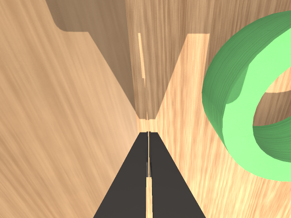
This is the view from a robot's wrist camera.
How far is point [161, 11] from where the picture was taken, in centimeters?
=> The depth is 11.9 cm.
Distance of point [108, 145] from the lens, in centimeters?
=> About 17.3 cm from the camera.
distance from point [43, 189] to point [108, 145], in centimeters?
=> Roughly 11.5 cm.
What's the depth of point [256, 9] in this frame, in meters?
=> About 0.116 m from the camera.
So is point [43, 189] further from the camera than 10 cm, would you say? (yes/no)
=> yes
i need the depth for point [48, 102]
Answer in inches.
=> The camera is 6.1 in from point [48, 102].
